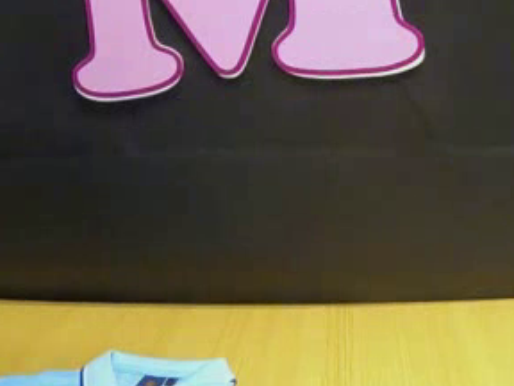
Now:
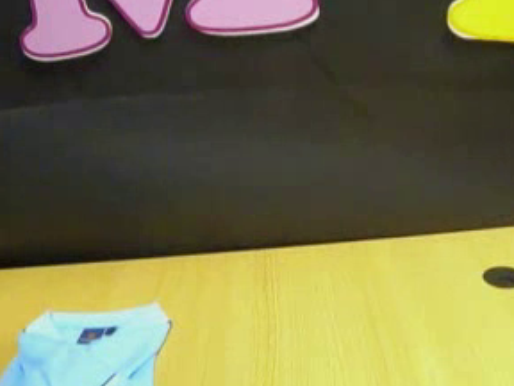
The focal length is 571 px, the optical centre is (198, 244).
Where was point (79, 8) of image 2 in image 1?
[147, 37]
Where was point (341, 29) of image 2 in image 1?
[440, 74]
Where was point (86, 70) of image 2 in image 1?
[149, 112]
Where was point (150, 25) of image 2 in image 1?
[230, 63]
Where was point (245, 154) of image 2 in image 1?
[327, 202]
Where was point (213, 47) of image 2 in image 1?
[299, 91]
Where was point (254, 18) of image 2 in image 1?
[350, 59]
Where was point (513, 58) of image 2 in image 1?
out of view
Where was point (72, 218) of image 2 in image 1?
[136, 257]
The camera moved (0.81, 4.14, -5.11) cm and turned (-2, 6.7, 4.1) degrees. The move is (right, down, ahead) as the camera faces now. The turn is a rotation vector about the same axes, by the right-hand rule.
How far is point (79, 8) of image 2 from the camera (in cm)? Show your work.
Same point in image 1: (147, 37)
Lens distortion: too large to triangulate
Depth by eye ≈ 57.5 cm
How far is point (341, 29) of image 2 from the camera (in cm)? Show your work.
Same point in image 1: (440, 74)
Lens distortion: too large to triangulate
Depth by eye ≈ 58.5 cm
